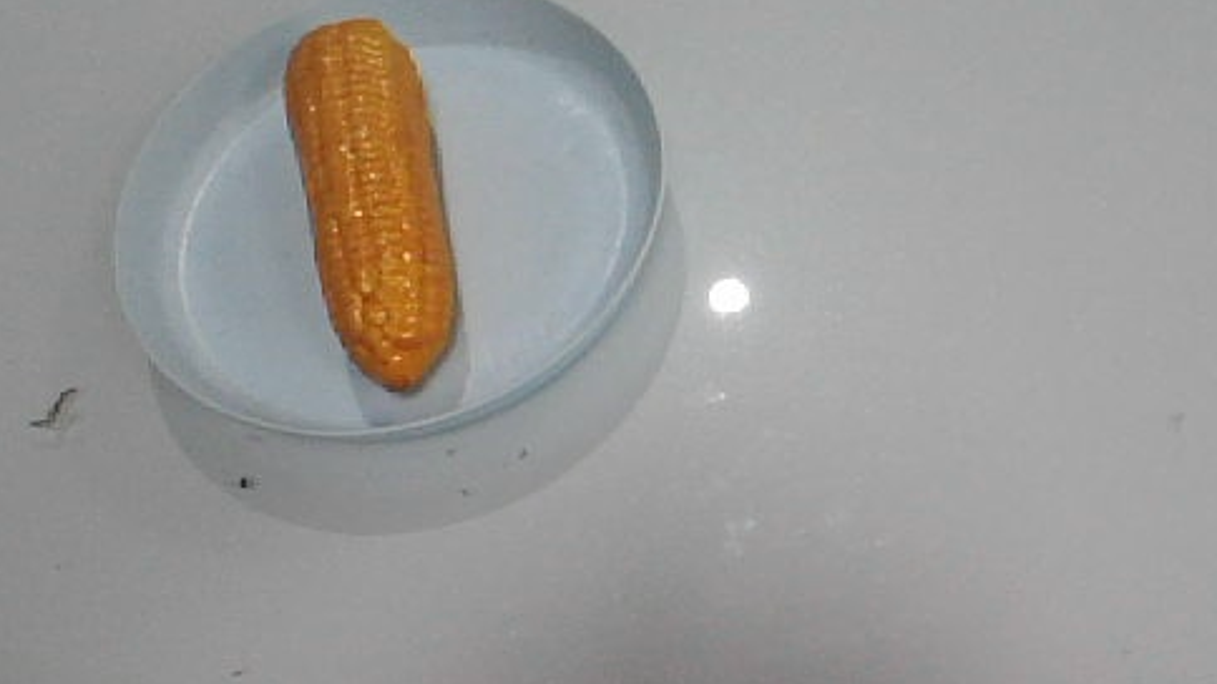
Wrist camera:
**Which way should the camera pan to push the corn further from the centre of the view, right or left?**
Right

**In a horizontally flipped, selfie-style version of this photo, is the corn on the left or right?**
Right

